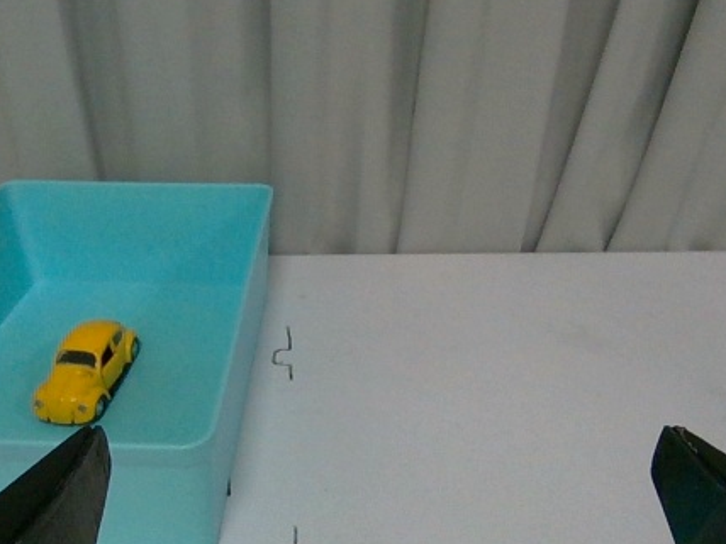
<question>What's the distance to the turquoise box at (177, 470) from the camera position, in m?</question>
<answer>The turquoise box at (177, 470) appears at a camera distance of 0.313 m.</answer>
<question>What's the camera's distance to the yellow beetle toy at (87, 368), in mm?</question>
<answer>The camera is separated from the yellow beetle toy at (87, 368) by 430 mm.</answer>
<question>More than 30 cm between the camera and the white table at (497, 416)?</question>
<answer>Yes.</answer>
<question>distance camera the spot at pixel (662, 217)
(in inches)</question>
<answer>The spot at pixel (662, 217) has a depth from the camera of 25.4 in.</answer>
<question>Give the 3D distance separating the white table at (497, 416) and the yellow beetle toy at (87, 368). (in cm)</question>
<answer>Between the white table at (497, 416) and the yellow beetle toy at (87, 368), the distance is 28.5 cm.</answer>
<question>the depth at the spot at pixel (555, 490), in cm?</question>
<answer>Measured from the camera, the spot at pixel (555, 490) is 43.1 cm away.</answer>
